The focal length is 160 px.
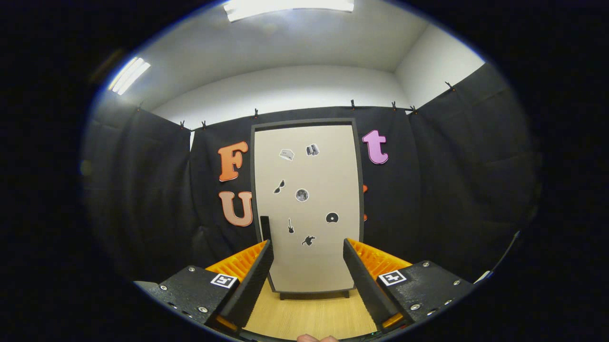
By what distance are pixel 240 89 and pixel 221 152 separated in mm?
866

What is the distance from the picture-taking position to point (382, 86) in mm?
1221

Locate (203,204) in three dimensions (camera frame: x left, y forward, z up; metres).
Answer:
(0.826, 1.011, -0.241)

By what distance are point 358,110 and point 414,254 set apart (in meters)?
1.382

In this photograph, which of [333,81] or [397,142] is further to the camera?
[333,81]

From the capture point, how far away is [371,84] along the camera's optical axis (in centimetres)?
123.1

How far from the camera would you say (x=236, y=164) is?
1.041 meters

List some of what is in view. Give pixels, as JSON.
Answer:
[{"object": "tabletop", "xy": [309, 318]}]

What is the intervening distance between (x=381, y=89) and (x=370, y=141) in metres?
0.826

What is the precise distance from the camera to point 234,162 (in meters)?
1.043

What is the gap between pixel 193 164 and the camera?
102.8 cm

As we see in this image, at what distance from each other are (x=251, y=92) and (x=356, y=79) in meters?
1.074

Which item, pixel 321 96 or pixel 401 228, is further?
pixel 321 96

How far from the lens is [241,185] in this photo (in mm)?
1028

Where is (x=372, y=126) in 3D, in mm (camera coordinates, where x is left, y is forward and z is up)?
(-474, 1021, 433)

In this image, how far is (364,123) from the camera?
1028 millimetres

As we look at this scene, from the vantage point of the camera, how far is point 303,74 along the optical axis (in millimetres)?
1274

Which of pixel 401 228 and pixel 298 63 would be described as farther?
pixel 298 63
